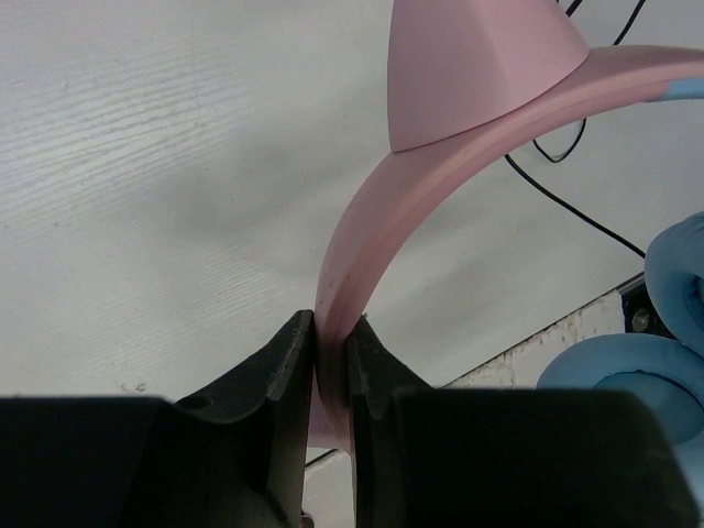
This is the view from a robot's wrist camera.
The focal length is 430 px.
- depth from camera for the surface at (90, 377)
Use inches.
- 12.1in
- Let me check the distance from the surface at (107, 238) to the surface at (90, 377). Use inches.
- 4.1in
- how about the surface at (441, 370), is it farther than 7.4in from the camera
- Yes
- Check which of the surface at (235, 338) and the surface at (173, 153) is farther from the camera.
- The surface at (235, 338)
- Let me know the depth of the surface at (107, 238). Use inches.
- 11.4in
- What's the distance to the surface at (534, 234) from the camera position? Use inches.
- 16.5in
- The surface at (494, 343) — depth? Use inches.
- 17.1in
